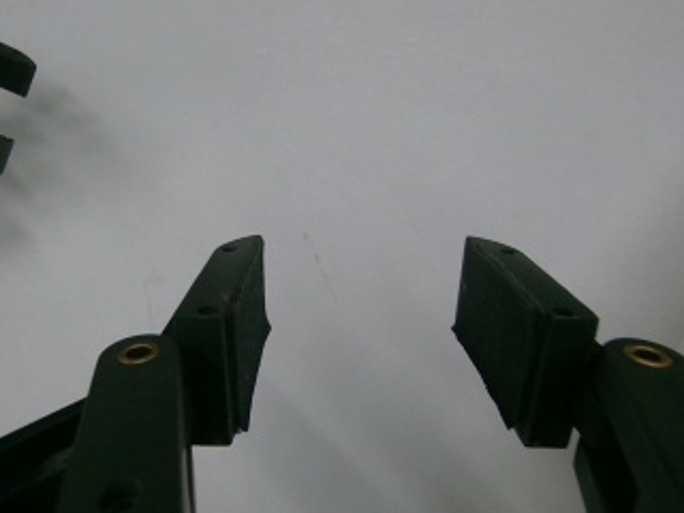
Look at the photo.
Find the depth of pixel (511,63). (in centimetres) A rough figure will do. The camera is 28 cm from pixel (511,63).
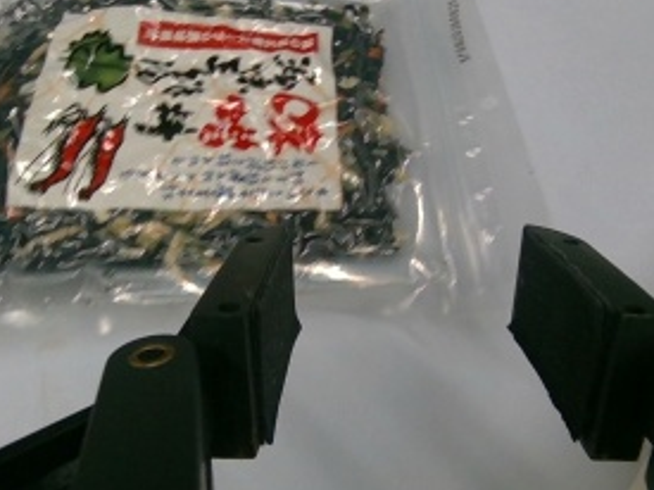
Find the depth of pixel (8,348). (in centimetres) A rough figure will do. The camera is 19 cm from pixel (8,348).
